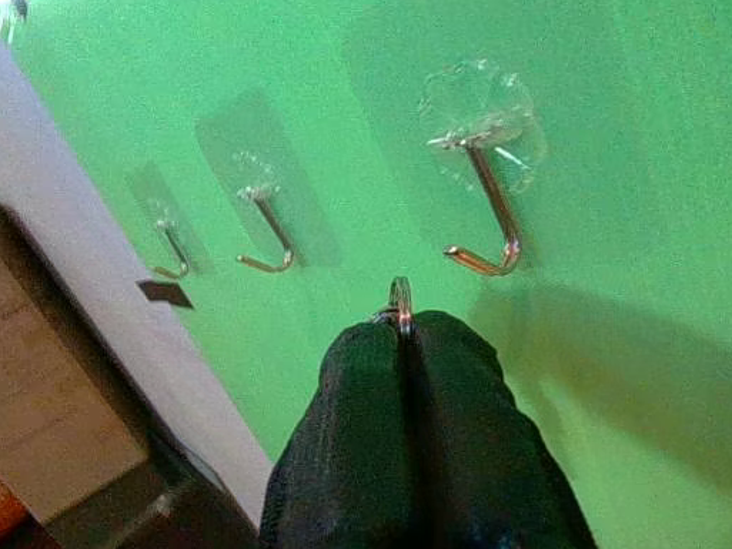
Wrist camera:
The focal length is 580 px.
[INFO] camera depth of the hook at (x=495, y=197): 0.104 meters.
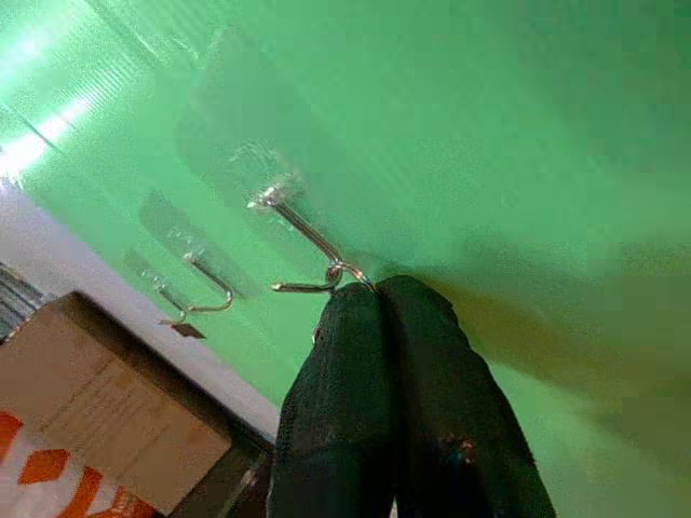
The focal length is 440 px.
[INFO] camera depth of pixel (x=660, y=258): 0.065 meters.
